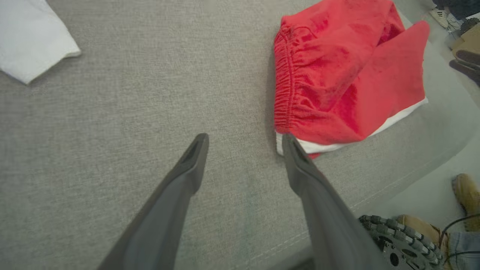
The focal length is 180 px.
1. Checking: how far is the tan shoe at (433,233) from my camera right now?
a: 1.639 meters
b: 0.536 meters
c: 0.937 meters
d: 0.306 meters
b
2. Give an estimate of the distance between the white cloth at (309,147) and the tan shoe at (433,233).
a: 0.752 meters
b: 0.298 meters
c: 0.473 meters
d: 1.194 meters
a
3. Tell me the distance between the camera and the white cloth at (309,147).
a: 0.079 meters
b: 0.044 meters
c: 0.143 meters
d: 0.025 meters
c
